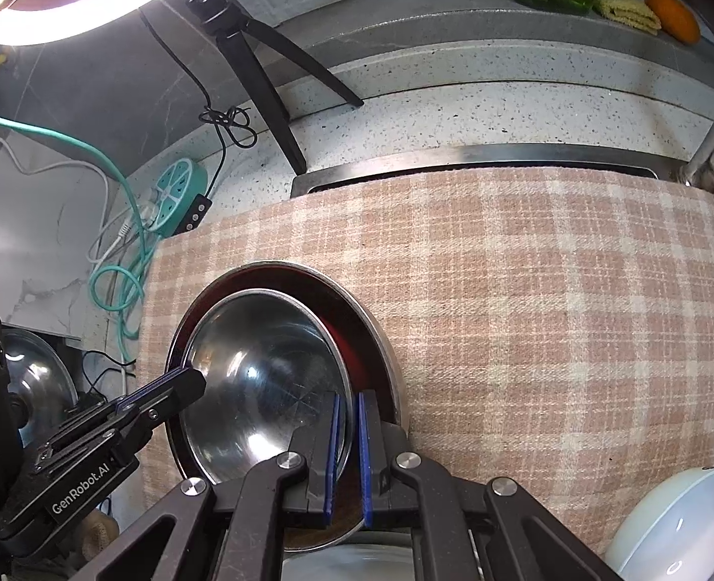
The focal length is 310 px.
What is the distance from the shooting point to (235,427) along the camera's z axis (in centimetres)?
16.0

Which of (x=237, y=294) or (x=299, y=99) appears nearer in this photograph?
(x=237, y=294)

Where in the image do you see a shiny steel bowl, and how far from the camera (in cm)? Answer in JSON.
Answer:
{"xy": [266, 373], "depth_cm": 16.8}

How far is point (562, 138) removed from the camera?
0.207 meters

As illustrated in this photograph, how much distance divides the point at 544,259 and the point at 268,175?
0.284 m

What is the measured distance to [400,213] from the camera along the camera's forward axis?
209mm

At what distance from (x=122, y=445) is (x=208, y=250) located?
22.1cm

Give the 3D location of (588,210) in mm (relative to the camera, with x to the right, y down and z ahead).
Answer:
(152, -56, 157)

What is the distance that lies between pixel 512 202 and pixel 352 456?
17.5 cm

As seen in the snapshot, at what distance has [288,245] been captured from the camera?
0.782ft

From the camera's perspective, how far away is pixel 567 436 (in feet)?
0.424

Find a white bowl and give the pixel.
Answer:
[677, 523]

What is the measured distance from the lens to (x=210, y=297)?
158mm

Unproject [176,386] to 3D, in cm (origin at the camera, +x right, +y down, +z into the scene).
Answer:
(-9.7, 5.0, 13.9)

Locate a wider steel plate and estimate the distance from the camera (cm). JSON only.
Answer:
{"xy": [346, 297], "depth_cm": 12.4}

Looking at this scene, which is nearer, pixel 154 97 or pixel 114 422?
pixel 114 422

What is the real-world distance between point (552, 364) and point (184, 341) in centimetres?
21.3

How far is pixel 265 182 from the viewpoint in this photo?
317mm

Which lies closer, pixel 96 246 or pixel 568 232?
pixel 568 232

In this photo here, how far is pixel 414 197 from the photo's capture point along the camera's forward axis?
20.6 cm
